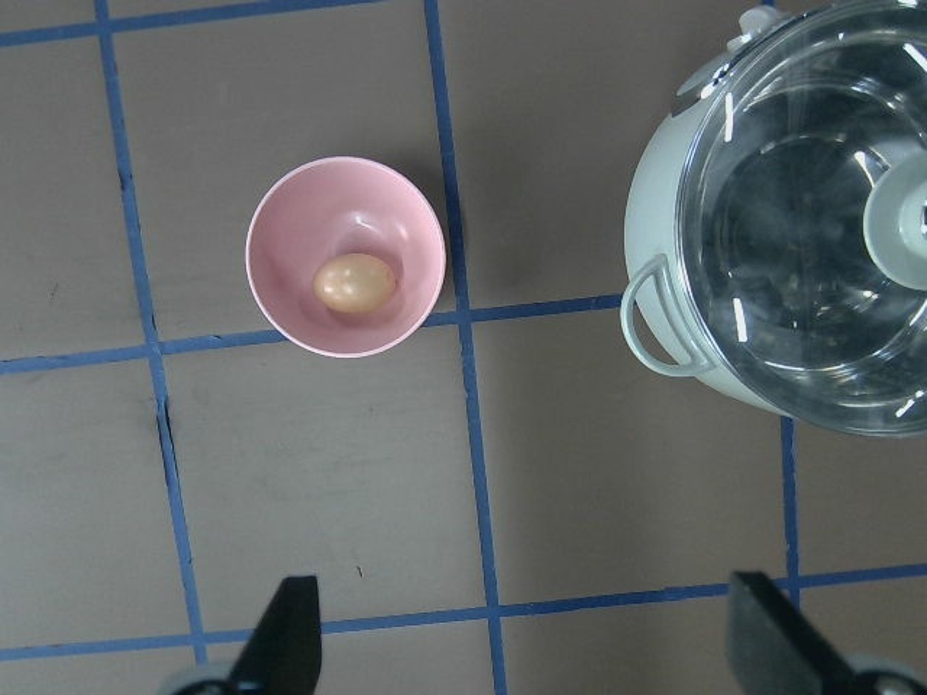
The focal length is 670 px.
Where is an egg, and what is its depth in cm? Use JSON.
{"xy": [355, 283], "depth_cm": 47.2}
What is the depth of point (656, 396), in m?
0.51
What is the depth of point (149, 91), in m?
0.49
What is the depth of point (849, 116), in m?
0.43
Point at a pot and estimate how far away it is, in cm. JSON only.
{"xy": [655, 246], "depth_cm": 40.1}
